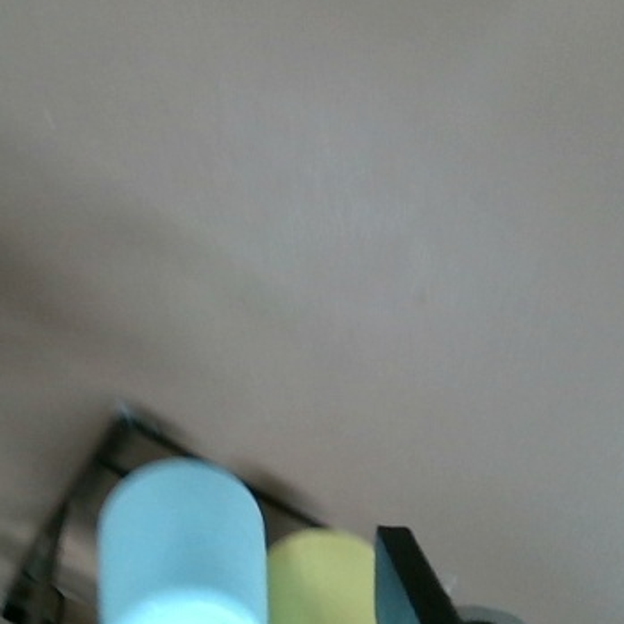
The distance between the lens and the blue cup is 24.5 cm.
